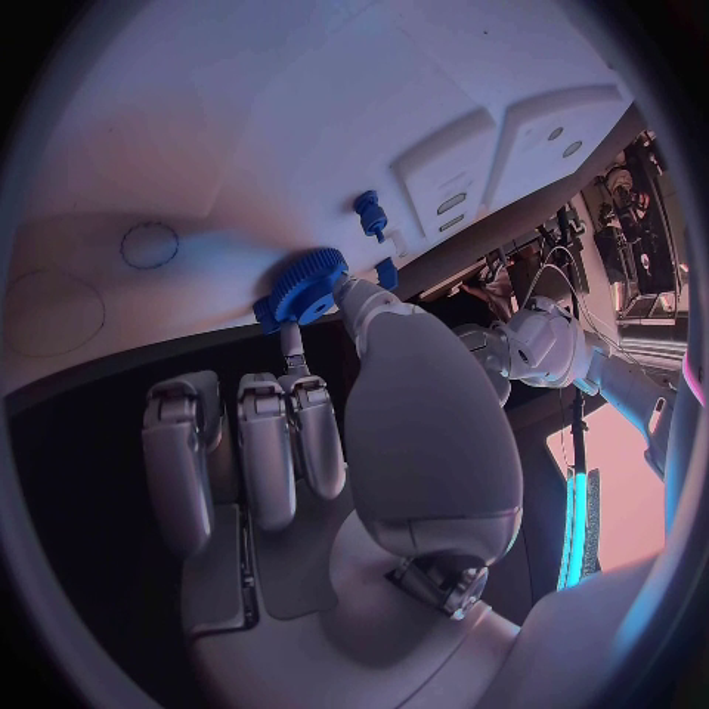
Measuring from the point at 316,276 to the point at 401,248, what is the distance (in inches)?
2.70

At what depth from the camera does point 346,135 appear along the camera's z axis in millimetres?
55

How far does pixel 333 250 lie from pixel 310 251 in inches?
0.67

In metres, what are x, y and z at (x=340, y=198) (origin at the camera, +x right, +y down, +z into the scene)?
(-0.004, -0.062, 0.087)

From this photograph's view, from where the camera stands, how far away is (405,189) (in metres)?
0.098

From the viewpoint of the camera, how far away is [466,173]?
84mm

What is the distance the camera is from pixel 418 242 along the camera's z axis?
0.189 m

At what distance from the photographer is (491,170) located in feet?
0.300

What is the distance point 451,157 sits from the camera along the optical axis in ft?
0.230

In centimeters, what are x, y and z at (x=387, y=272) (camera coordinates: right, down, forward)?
(3.9, -6.7, 19.5)

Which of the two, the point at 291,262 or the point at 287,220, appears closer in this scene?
the point at 287,220

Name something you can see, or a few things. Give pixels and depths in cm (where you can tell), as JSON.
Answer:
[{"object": "board", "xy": [266, 105]}, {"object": "gear", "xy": [302, 284], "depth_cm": 12.9}]

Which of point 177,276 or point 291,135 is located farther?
point 177,276

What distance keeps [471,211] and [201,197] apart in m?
0.189

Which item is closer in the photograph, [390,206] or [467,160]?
[467,160]

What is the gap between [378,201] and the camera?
0.333ft

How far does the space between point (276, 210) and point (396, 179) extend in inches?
2.46

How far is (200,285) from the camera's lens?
0.087 m
